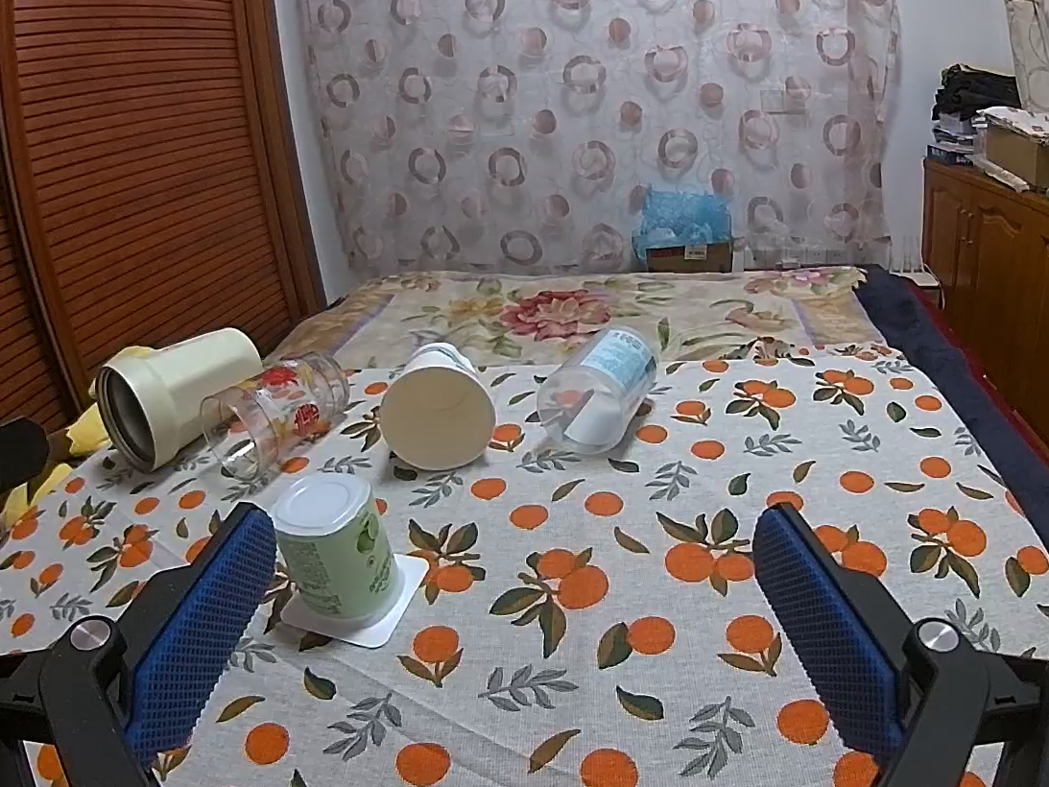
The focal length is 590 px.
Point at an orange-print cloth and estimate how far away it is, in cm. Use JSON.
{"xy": [589, 731], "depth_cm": 18.8}
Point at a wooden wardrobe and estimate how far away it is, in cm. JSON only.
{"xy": [24, 159], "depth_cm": 68.5}
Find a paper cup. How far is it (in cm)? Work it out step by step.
Location: (434, 411)
Opposite edges: (397, 377), (485, 449)
Size in pixels = sqrt((485 - 397)^2 + (449 - 377)^2) = 114 px
True size: about 7.1 cm
Distance = focal length * true size / size in pixels = 590 * 7.1 / 114 = 36.7 cm
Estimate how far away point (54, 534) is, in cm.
32.4
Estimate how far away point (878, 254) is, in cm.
192.8
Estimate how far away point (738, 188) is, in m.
2.028
